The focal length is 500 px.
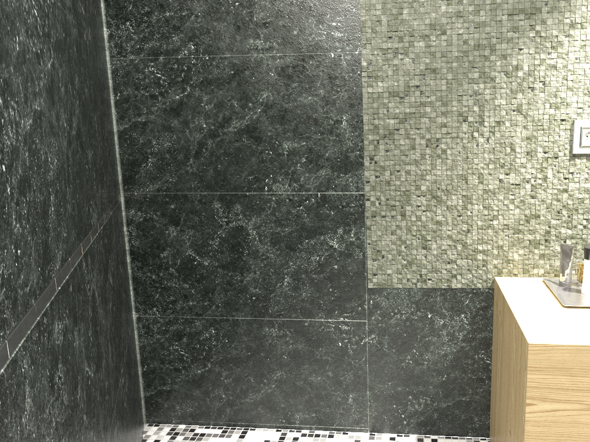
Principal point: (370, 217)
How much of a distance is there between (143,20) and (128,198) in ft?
2.39

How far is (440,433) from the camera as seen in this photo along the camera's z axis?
7.23 feet

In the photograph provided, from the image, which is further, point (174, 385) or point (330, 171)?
point (174, 385)

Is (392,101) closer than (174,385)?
Yes

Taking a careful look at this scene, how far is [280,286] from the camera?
7.05 feet

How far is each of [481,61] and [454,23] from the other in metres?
0.18

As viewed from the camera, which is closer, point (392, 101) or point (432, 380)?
point (392, 101)

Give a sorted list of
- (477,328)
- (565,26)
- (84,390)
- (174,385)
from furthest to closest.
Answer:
1. (174,385)
2. (477,328)
3. (565,26)
4. (84,390)

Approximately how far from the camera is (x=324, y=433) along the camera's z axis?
2.24m

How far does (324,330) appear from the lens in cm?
217

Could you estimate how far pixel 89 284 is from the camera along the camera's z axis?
49.1 inches

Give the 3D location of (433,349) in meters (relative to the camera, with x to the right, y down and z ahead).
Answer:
(0.27, 0.56, 2.14)

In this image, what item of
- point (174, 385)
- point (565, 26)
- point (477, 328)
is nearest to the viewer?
point (565, 26)

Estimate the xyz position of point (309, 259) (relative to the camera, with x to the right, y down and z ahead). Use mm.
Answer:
(-258, 179, 2118)

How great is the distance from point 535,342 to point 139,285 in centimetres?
167

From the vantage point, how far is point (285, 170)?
2058 mm

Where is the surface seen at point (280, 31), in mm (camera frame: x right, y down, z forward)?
(-349, -725, 1962)

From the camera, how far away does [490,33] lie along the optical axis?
6.21ft

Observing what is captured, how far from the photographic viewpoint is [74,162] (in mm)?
1180

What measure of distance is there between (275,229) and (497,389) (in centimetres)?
110

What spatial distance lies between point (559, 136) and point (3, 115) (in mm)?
1755

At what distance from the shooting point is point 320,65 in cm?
197

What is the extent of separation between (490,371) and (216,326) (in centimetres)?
120
